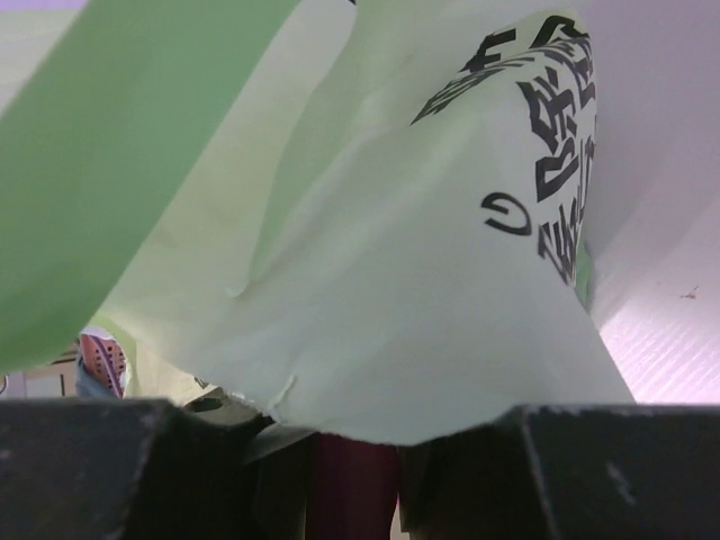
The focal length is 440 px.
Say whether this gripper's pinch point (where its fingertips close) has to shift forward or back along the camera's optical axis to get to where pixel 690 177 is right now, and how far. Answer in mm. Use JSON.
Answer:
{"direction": "forward", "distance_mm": 30}

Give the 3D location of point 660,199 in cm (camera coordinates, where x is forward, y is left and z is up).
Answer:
(18.8, -13.1, 3.1)

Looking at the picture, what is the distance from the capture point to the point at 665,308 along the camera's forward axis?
190mm

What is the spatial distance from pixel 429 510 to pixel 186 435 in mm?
50

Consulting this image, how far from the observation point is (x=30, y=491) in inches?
1.20

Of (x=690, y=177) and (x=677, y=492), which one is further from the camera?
(x=690, y=177)

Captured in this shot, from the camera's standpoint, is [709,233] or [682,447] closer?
[682,447]

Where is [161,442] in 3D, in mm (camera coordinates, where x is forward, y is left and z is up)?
(34, 15, -13)

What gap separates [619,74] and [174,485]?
235 mm

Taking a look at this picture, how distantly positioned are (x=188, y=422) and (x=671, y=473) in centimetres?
3.8

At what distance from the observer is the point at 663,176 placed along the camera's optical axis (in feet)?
0.613

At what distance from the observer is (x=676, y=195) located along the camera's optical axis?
184mm

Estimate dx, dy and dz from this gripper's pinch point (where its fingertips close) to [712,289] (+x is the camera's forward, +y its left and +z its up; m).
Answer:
(0.027, -0.145, 0.009)

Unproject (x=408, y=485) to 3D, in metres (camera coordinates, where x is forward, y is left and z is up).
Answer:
(0.085, -0.010, -0.042)

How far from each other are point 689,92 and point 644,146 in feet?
0.081

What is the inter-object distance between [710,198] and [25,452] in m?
0.222

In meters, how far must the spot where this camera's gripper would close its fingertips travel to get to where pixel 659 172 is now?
0.150

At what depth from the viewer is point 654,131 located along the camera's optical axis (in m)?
0.188

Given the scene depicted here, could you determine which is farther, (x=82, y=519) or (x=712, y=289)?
(x=712, y=289)

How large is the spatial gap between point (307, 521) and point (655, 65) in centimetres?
21.8

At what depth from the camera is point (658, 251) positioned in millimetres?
191

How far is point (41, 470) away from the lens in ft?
0.103

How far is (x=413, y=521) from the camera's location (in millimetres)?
84

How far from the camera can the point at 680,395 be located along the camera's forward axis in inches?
7.41

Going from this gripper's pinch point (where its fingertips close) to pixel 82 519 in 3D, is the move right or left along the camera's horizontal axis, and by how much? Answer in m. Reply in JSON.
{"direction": "left", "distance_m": 0.017}
